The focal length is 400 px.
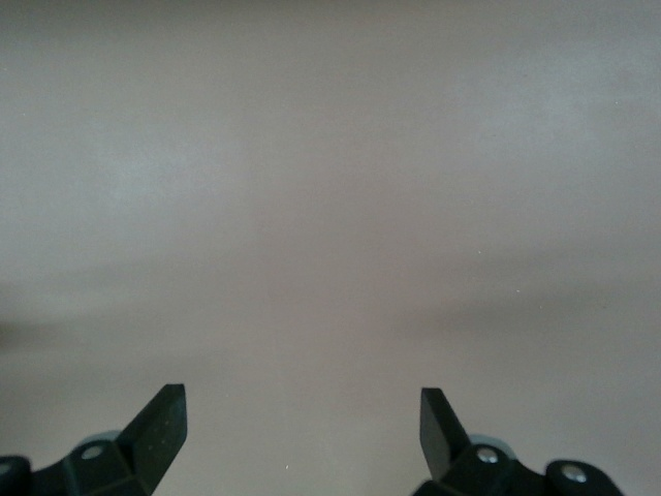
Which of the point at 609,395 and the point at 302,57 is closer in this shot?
the point at 302,57

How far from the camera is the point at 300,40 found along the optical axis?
52.0 cm

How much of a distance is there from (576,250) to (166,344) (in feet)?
1.960

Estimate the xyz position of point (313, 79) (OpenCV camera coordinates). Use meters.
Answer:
(-0.026, -0.225, 0.527)

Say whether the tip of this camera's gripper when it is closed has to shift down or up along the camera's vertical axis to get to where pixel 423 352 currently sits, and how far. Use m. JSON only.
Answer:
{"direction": "down", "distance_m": 0.089}

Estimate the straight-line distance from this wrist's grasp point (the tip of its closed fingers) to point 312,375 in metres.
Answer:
0.435

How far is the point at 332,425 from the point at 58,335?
420 mm

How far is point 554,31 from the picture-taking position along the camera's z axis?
51.7 cm

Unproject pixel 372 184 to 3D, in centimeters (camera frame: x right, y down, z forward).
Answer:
(5.3, -8.9, 54.5)

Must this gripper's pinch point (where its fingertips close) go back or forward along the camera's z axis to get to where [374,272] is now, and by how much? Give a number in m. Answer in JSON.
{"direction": "forward", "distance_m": 0.397}

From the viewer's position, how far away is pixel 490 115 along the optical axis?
1.744 feet

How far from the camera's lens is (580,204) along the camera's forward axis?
54.6 centimetres

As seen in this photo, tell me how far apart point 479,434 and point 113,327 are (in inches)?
22.04

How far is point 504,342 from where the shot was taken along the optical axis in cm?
57.2

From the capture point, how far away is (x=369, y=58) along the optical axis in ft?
1.716

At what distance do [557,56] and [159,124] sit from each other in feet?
1.758

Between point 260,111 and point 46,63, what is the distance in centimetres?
29.0

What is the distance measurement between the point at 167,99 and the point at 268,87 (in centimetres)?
13.5

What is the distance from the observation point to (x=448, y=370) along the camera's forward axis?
22.74 inches

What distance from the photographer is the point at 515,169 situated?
54.1 centimetres

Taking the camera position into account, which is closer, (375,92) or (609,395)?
(375,92)

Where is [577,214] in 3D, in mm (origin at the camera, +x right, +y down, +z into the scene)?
(338, -49, 548)

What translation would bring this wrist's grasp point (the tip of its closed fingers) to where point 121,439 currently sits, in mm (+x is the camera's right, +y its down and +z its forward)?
(-50, -5, -50)

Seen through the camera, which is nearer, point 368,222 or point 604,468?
point 368,222

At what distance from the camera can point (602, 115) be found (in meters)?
0.530
